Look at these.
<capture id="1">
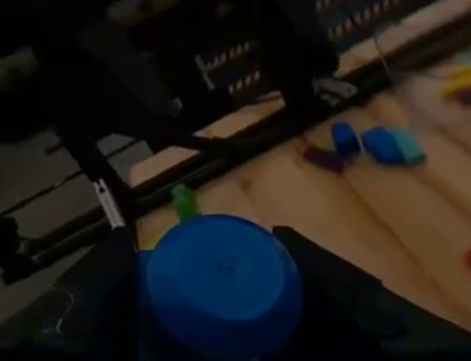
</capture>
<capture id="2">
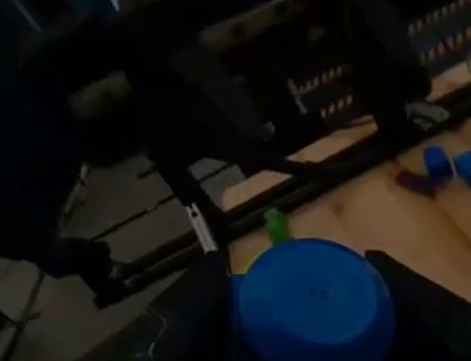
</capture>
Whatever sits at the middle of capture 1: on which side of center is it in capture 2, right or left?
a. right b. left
a. right
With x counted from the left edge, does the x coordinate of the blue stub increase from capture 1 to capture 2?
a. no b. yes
b. yes
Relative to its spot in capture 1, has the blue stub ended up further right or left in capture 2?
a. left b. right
b. right
